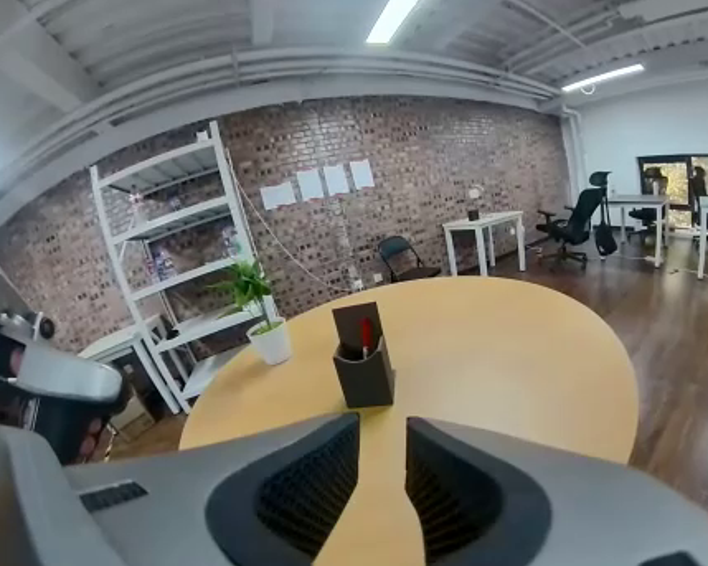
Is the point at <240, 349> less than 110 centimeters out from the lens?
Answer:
no
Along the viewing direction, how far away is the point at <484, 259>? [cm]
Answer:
That's 231 centimeters.
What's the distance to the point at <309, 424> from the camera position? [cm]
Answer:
10 centimeters, roughly.
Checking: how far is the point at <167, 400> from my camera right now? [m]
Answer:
Estimated at 1.69 meters.
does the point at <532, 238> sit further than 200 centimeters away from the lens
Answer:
yes
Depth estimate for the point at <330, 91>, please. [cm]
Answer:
The point at <330, 91> sits about 220 centimeters away.
